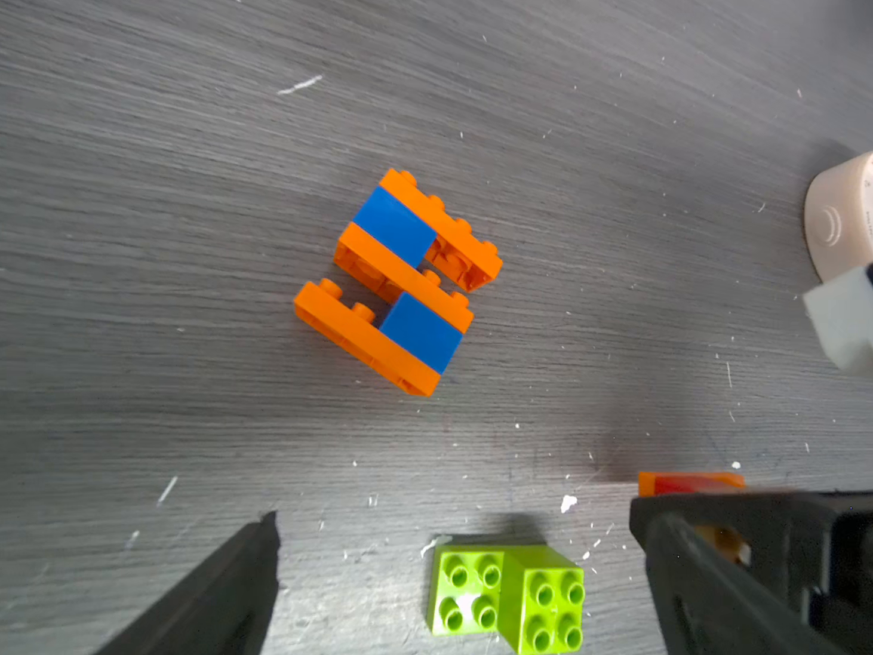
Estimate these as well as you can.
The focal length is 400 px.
Would moving the gripper 70 millimetres in its pointing direction leave it still before the small green square brick at column 467, row 565? Yes or no?
No
How far laterally do the gripper fingers have to travel to be aligned with the clock? [millimetres]
341 millimetres right
how much up/down does the arm need to go, in the end effector's frame, to face the small green square brick at column 467, row 565 straight on
[millimetres]
87 millimetres down
How far apart sideways are the gripper tips and the green two-by-four brick at column 507, row 590, and in what direction? [millimetres]
25 millimetres right
What is the projected distance from the fingertips to the green two-by-four brick at column 507, row 590 along the approach direction? [millimetres]
47 millimetres
depth from camera for the clock
[millimetres]
325 millimetres
To aim straight at the clock, how far up or down in the gripper's frame should the gripper travel? [millimetres]
16 millimetres up
